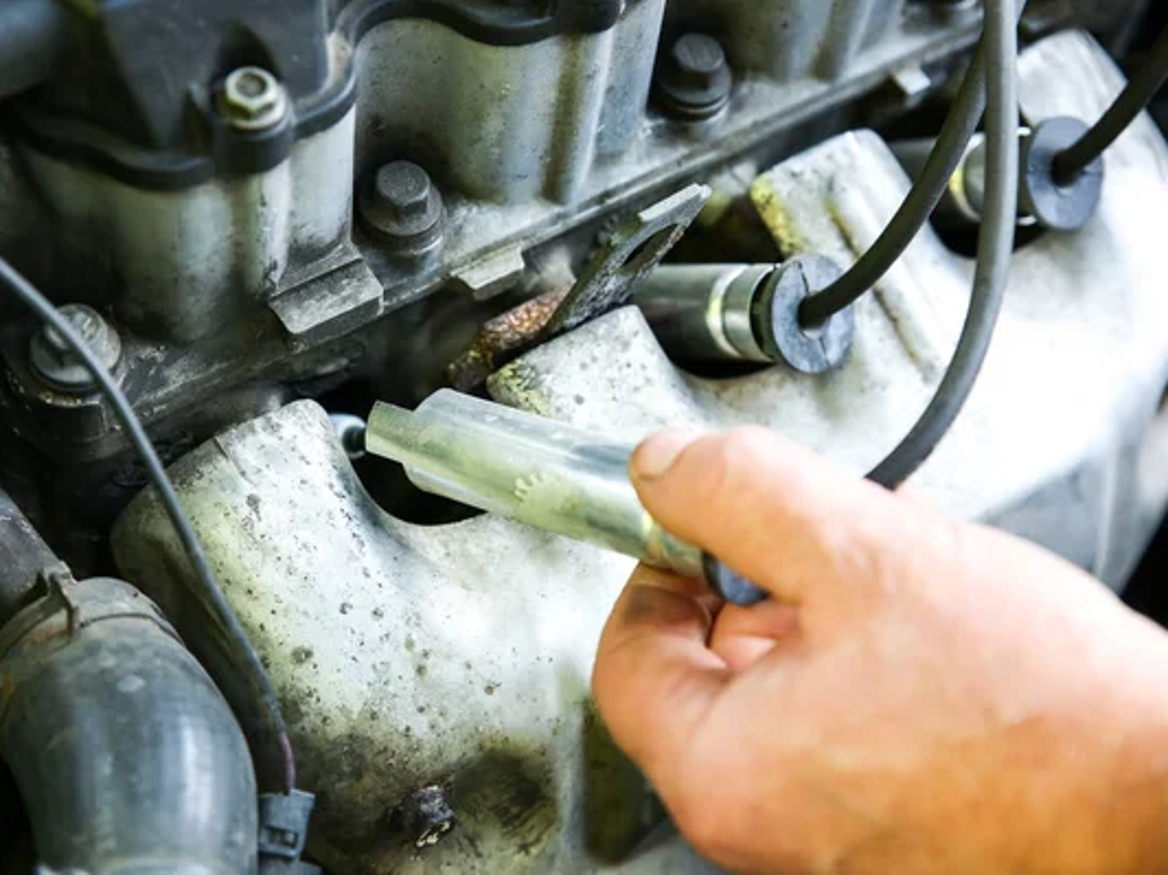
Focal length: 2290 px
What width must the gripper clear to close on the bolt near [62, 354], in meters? Somewhere near 0.022 meters.
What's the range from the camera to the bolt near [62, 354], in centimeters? The camera is 57.0 centimeters from the bolt near [62, 354].
